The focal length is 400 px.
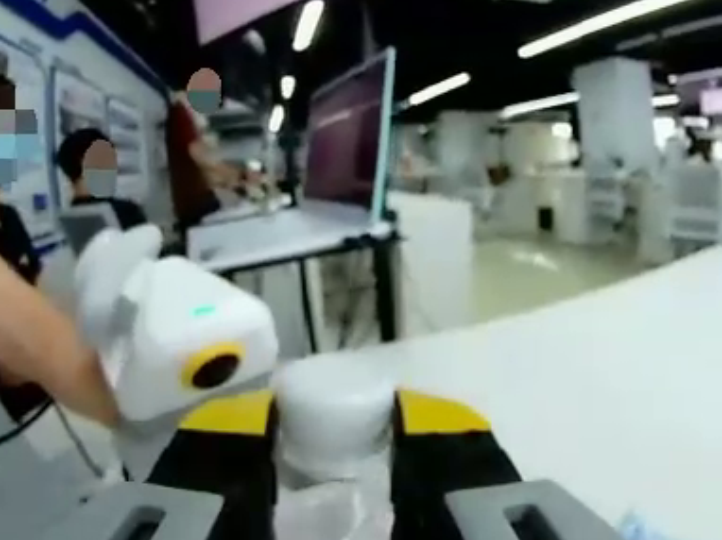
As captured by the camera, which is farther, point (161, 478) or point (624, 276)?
point (624, 276)

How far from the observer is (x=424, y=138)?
5.06 metres

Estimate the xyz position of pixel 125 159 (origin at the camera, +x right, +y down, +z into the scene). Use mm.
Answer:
(-2285, -1025, 3305)

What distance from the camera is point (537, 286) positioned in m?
2.90

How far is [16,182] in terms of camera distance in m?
1.51

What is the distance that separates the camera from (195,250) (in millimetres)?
517

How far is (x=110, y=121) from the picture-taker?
2909 millimetres

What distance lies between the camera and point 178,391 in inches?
5.34

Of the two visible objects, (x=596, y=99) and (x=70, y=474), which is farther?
(x=596, y=99)

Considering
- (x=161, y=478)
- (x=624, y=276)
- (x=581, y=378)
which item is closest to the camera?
(x=161, y=478)

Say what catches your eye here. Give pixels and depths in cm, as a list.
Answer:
- wall (42, 14): 150.4 cm
- white cap (333, 421): 9.8 cm
- monitor (348, 135): 60.0 cm

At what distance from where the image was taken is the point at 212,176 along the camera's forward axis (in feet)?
6.30

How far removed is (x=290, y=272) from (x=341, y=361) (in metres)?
1.55

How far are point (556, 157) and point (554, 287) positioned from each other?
2.60 metres

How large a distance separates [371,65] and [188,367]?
525 millimetres

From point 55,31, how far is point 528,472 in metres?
3.12

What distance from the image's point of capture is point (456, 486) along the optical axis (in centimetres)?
7.0

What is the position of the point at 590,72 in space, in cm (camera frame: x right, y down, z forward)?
(311.1, -246.3, 419.2)
